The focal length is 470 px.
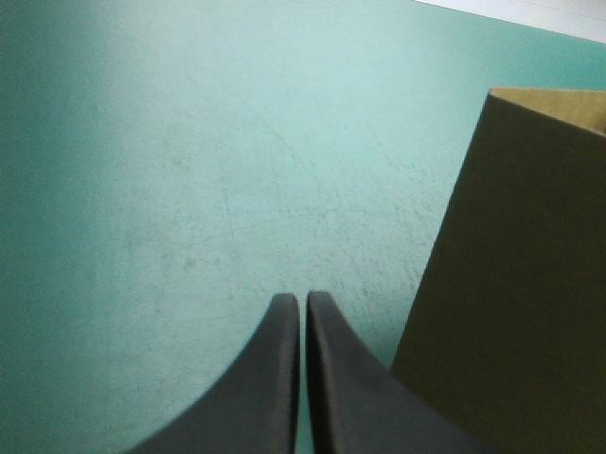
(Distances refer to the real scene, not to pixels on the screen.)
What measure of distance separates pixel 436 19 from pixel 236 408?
64.5 cm

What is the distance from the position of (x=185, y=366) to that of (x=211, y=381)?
0.059 ft

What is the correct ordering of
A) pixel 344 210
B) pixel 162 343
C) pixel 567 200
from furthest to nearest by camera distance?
pixel 344 210 > pixel 162 343 > pixel 567 200

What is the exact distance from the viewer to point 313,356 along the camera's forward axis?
96 millimetres

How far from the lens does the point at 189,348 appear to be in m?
0.285

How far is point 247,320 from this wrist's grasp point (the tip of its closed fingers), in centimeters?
19.5

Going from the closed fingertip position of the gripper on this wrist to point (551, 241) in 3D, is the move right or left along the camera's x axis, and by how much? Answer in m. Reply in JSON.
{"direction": "right", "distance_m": 0.086}

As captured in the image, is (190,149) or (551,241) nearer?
(551,241)

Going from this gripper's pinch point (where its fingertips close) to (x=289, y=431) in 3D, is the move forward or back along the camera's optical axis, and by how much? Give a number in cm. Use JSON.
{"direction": "back", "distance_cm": 5.3}

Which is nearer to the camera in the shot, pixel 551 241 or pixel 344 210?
pixel 551 241

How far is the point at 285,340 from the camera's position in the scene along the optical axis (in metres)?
0.091

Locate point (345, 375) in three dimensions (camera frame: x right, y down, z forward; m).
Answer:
(0.008, 0.029, 0.079)

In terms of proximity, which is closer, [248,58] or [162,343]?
[162,343]

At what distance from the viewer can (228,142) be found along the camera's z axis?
0.387 meters

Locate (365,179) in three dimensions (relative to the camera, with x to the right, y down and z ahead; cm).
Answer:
(6.0, -2.2, 41.6)

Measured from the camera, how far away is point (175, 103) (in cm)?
39.2

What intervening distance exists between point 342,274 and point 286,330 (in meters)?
0.259

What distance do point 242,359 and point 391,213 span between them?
0.331 meters

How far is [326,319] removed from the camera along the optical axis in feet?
0.326

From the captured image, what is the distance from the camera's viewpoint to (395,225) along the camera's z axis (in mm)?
396

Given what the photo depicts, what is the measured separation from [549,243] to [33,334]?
10.22 inches

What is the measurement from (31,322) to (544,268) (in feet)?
0.851

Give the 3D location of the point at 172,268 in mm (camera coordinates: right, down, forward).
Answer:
(-83, 43, 310)

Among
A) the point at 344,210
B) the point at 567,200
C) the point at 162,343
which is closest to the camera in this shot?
the point at 567,200

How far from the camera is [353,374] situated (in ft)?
0.260

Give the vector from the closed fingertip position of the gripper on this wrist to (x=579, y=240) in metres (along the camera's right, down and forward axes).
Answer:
(0.091, -0.019, 0.036)

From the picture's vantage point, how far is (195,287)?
307 millimetres
